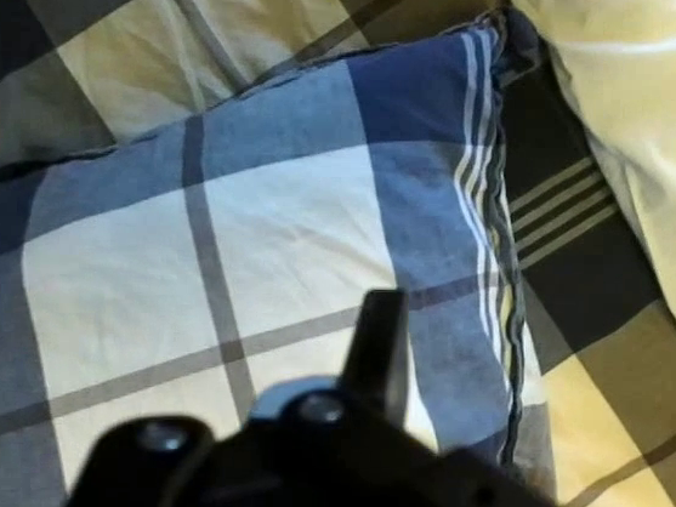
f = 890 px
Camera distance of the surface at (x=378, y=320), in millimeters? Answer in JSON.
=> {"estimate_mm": 142}
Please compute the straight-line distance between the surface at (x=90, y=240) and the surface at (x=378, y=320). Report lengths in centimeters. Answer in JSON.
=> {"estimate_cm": 29.6}
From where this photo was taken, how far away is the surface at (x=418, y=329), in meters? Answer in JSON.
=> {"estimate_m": 0.424}
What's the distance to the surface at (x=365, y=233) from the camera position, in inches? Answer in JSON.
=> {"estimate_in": 16.4}
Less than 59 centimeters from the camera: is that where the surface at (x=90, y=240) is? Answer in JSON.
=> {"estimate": true}
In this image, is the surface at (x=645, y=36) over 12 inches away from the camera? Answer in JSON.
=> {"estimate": true}
